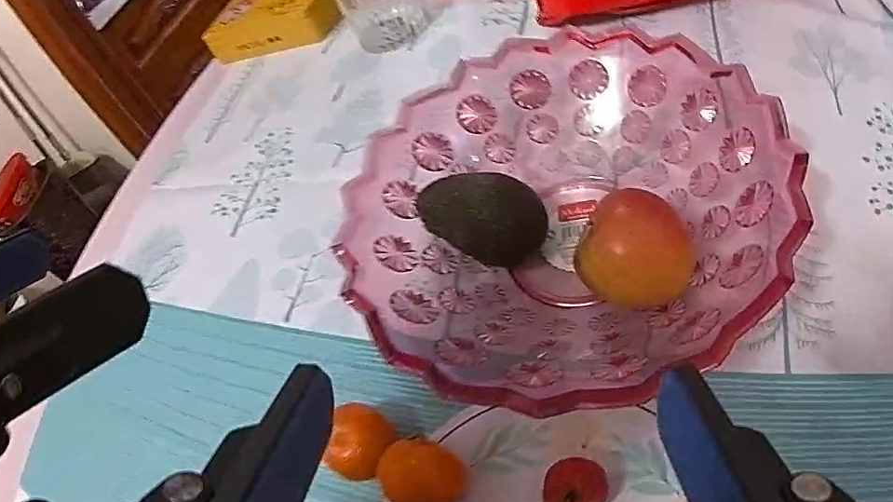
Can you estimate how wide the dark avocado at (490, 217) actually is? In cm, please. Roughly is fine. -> Somewhere near 5 centimetres.
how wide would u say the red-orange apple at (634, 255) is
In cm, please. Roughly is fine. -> Around 6 centimetres, I'd say.
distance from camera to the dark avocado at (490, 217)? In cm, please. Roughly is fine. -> It's about 34 centimetres away.
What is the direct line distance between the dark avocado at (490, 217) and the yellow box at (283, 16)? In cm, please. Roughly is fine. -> It's about 44 centimetres.
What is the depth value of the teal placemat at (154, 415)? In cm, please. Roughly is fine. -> 38 centimetres or so.
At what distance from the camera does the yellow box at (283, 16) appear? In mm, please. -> Looks like 613 millimetres.
